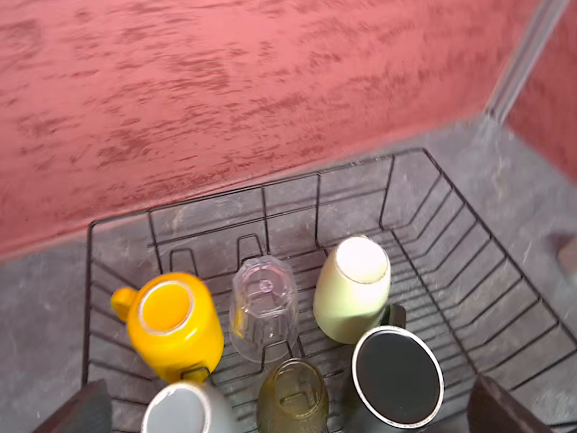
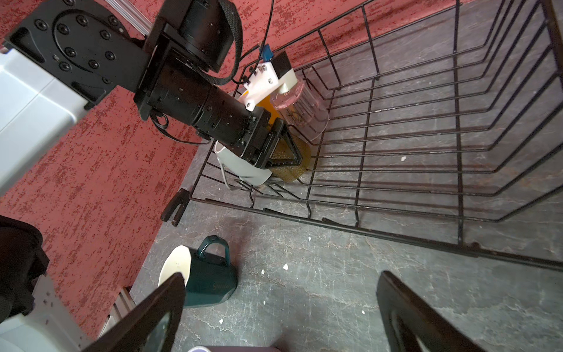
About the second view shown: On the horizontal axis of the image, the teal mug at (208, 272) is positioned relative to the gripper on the left.
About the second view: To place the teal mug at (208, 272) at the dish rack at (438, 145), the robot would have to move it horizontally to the right in the image.
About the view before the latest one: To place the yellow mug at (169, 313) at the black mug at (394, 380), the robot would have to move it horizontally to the right in the image.
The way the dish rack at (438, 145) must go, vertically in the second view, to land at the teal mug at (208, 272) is down.
